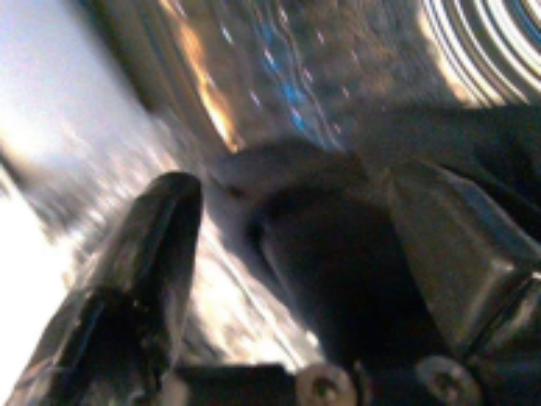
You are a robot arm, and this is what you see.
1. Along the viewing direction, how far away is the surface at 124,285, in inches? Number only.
2.2
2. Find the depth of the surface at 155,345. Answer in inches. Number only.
2.5
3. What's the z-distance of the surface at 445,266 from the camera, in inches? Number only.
2.8
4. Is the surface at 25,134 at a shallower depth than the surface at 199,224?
No.
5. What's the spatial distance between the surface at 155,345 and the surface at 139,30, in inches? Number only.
8.7
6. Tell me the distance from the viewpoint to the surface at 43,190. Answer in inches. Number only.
7.4
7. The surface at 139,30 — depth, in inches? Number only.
8.8
